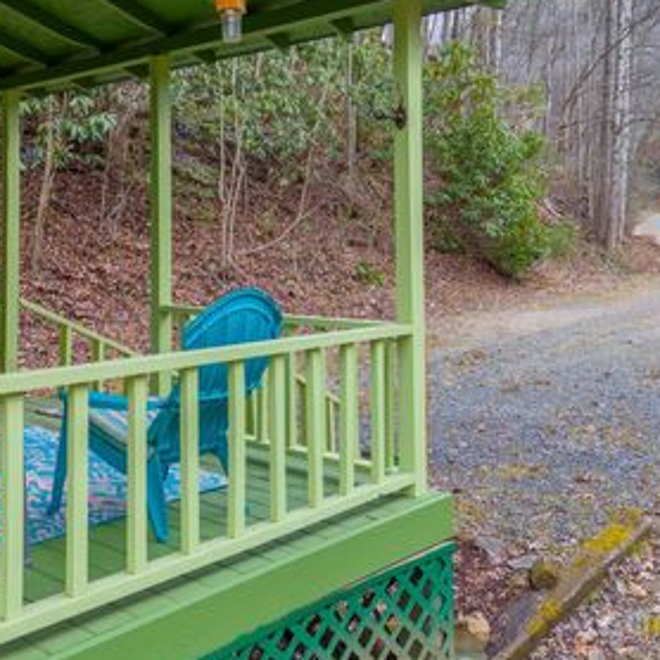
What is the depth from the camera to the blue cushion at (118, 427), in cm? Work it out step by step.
Edges: (88, 413), (155, 416)
Actual span across the line of sight ≈ 23.2 cm
Span in pixels = √((155 - 88)² + (416 - 413)²) = 67 px
Focal length ≈ 780 px
Distance = focal length · actual span / span in pixels = 780 · 23.2 / 67 = 270.1 cm
